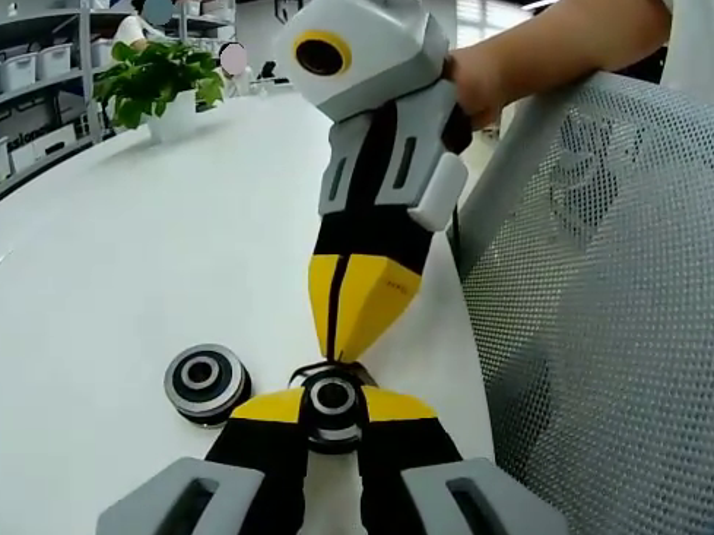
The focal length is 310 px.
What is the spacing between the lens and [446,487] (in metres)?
0.052

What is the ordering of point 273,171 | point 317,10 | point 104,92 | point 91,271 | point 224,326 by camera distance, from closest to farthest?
1. point 317,10
2. point 224,326
3. point 91,271
4. point 273,171
5. point 104,92

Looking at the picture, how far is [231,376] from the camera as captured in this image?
0.429 ft

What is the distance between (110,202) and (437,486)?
496mm

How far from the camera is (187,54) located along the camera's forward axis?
1.789ft

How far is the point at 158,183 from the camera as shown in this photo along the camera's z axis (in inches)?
15.30

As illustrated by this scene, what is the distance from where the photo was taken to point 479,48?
0.168 metres

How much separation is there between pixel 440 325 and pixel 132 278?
243mm

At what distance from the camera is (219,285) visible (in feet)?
0.688

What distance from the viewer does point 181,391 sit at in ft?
0.392

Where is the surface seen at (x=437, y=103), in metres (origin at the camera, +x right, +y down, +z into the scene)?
(0.036, -0.071, 0.117)

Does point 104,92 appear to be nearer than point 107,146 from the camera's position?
Yes

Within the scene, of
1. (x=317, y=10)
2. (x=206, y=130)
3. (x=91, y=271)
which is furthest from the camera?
(x=206, y=130)

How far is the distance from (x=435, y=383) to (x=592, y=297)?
102 millimetres

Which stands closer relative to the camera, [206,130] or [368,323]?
[368,323]

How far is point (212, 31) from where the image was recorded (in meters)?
3.047

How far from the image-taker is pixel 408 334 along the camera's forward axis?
18.1 cm

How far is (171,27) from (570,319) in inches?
161.87

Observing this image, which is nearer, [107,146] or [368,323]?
[368,323]

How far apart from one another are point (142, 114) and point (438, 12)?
18.988 ft

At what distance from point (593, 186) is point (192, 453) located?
27.2cm

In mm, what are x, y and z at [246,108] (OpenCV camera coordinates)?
(-440, -627, 1055)

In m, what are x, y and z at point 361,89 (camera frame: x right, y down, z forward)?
(0.003, -0.084, 0.130)
